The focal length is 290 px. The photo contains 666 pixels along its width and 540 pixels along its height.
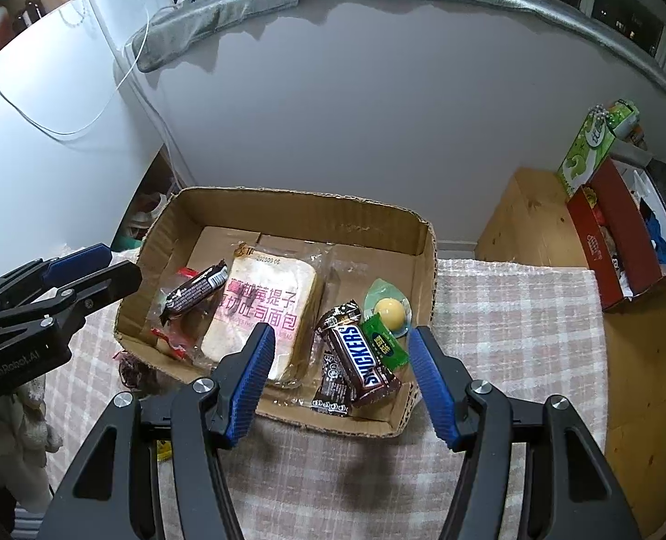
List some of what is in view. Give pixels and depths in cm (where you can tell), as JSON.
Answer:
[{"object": "red box", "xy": [616, 237]}, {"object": "yellow jelly cup", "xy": [394, 308], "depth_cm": 22.4}, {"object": "wooden cabinet", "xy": [537, 223], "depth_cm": 54.0}, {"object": "green packet", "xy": [387, 342], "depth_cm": 21.6}, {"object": "shallow cardboard box", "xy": [291, 205], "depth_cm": 25.2}, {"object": "green carton", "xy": [588, 149]}]

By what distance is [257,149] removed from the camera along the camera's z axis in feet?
2.22

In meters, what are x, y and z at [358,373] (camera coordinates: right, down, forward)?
(0.019, 0.077, 0.203)

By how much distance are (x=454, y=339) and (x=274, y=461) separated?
0.627 ft

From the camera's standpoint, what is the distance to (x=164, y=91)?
498mm

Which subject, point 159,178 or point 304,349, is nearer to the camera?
point 304,349

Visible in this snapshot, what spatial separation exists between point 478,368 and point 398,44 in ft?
1.75

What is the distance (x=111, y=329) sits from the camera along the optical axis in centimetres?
27.1

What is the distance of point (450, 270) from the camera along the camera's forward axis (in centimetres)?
26.0

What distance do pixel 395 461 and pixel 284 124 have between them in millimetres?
665

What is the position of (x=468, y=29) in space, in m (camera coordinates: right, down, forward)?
(0.245, -0.434, 0.335)

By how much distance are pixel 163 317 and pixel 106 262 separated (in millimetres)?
71

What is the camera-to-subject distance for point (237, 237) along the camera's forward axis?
0.975ft

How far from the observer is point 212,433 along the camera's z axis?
63mm

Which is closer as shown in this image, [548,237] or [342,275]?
[342,275]

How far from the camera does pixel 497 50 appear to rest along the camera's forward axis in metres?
0.35

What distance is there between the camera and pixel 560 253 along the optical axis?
0.49 meters

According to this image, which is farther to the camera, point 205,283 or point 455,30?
point 455,30
